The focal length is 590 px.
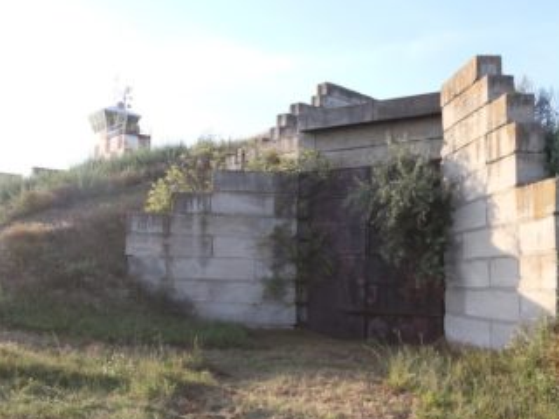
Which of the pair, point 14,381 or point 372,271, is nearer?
point 14,381

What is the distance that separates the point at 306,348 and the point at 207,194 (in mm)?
2513

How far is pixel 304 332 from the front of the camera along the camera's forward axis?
24.9ft

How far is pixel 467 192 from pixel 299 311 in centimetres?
274

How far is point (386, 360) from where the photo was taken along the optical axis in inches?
220

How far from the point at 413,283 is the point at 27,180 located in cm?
1009

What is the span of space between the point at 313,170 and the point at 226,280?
188 cm

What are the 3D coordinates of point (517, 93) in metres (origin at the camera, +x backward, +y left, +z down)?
(-5.55, -2.20, -1.06)

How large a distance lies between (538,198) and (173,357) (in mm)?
3477

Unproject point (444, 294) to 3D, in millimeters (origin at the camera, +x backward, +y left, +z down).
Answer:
(-6813, -1923, 996)

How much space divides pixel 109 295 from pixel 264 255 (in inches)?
81.2

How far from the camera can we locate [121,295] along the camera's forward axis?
7465 mm

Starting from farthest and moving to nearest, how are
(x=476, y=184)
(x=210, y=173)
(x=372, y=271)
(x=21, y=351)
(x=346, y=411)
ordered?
(x=210, y=173), (x=372, y=271), (x=476, y=184), (x=21, y=351), (x=346, y=411)

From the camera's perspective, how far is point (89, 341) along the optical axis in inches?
238

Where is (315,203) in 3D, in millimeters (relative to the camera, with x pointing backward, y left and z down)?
(-7917, -478, -69)

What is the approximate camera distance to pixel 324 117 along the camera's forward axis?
9438 millimetres

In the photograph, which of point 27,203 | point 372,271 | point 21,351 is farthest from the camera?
point 27,203

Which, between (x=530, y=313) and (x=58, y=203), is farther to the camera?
(x=58, y=203)

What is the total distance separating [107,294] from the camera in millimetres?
7431

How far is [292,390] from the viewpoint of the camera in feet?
15.3

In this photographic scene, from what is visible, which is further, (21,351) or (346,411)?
(21,351)

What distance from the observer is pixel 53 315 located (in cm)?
670

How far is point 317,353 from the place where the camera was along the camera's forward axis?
20.4ft
